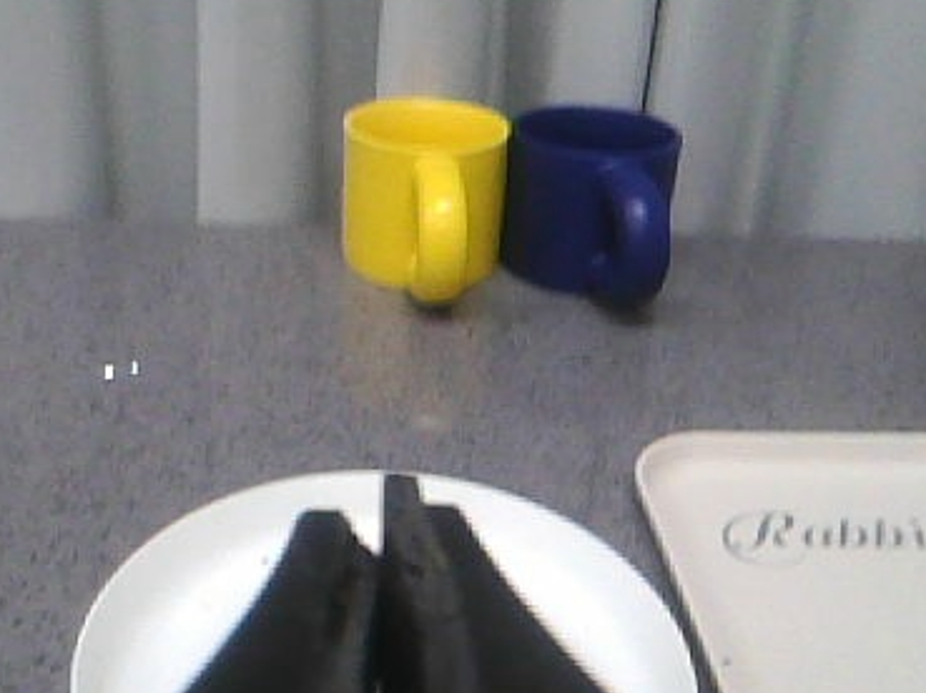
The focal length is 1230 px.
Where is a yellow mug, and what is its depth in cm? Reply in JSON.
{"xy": [425, 156], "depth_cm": 61.4}
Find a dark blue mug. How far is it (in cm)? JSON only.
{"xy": [590, 174], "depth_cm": 61.2}
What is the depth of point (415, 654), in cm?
9.8
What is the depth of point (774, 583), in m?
0.433
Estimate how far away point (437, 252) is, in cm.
59.4
